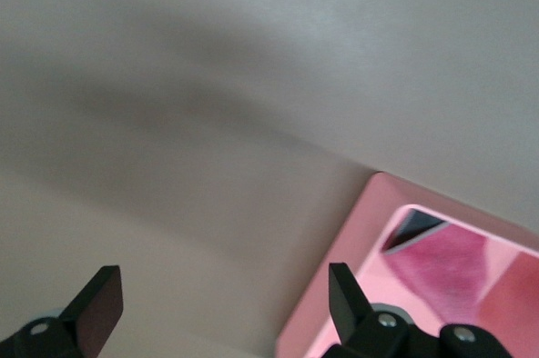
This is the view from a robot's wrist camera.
can u tell if the cloth near <448, 262> is left or right of gripper
Format: JSON
Answer:
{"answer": "right"}
Going 60 centimetres along the direction the fingers point: short of the cloth near <448, 262> still? Format: JSON
Answer:
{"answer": false}
